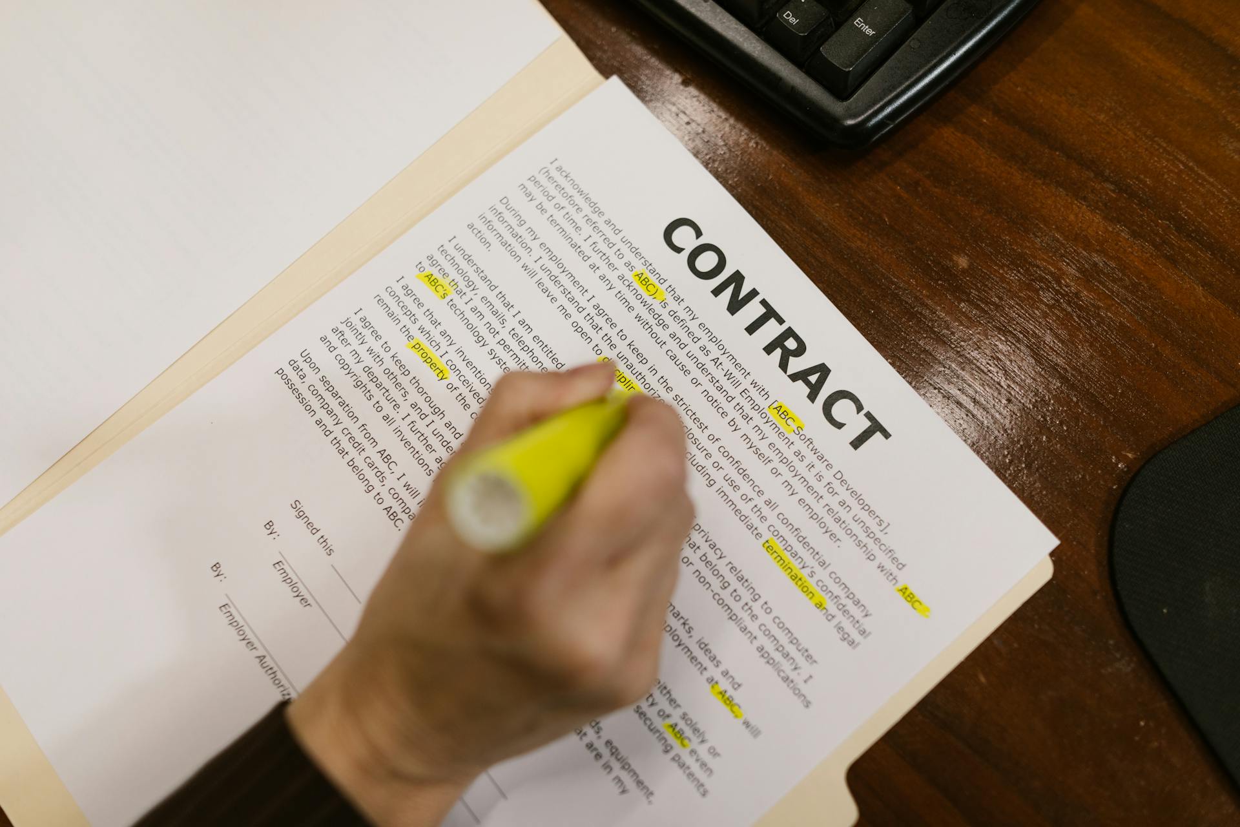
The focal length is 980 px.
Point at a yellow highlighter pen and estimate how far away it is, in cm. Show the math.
Pixel: (531, 475)
Opposite edges: (456, 532), (630, 393)
Size in the image = sqrt((630 - 456)**2 + (532 - 393)**2) = 223 px
Physical size ~ 5.8 cm
Distance from the camera = focal length * physical size / size in the image = 980 * 5.8 / 223 = 25.5 cm
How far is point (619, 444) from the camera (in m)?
0.297
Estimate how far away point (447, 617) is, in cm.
30.1
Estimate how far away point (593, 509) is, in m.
0.284
